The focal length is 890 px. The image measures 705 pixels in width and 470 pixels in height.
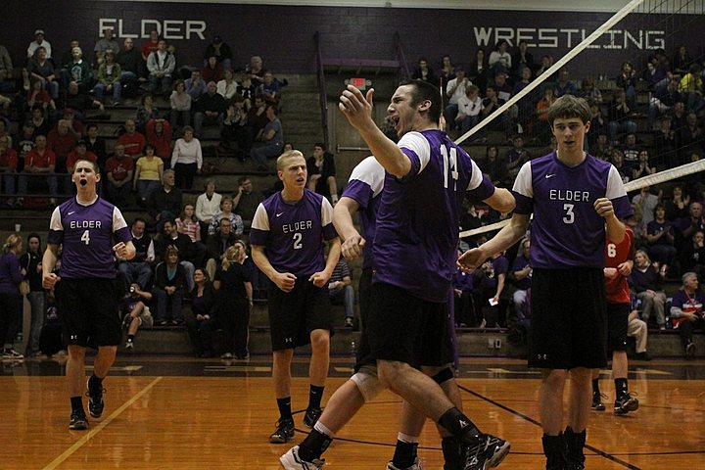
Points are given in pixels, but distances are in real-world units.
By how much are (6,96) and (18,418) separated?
15.5 m

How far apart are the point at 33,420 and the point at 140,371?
425 centimetres

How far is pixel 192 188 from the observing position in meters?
19.1

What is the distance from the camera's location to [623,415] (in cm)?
793

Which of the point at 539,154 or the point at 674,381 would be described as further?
the point at 539,154

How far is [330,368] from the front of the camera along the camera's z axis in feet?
39.7

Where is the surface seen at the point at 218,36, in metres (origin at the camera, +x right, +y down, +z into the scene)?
(-3.53, -5.23, 23.44)

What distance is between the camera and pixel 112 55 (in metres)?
22.0

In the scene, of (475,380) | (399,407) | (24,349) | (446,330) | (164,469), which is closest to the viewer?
(446,330)

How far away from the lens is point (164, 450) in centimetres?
604

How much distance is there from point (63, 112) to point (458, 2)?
434 inches

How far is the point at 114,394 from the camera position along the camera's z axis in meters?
9.27

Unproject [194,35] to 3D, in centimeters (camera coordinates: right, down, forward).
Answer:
(-425, -535, 2386)

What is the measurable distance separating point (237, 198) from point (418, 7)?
31.4 feet

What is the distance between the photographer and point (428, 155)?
14.0 ft

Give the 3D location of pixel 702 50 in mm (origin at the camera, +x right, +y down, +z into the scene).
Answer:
(8235, -4342, 20891)

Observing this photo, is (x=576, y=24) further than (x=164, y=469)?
Yes

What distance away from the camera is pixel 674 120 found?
58.0 ft

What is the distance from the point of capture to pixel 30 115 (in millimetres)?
19672

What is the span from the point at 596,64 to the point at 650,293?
986 cm

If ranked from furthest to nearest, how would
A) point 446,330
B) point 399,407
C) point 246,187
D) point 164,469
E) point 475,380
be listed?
1. point 246,187
2. point 475,380
3. point 399,407
4. point 164,469
5. point 446,330

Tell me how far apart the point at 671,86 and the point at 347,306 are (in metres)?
8.19

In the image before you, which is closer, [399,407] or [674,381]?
[399,407]
